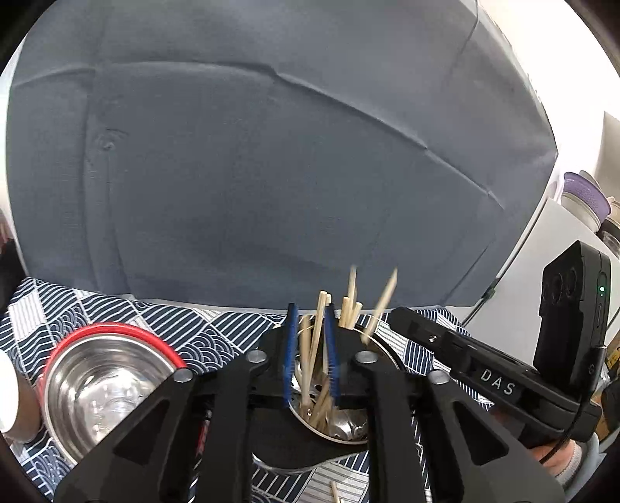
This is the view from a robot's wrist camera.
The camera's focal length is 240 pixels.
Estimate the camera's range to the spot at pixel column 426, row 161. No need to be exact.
About 28 cm.

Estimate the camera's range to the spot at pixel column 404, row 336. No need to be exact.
About 15 cm.

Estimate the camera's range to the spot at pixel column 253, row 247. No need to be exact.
About 29 cm.

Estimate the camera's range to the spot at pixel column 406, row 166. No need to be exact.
About 28 cm.

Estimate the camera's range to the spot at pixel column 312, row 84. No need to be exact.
About 19 cm.

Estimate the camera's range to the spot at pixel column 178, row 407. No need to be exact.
About 5 cm.

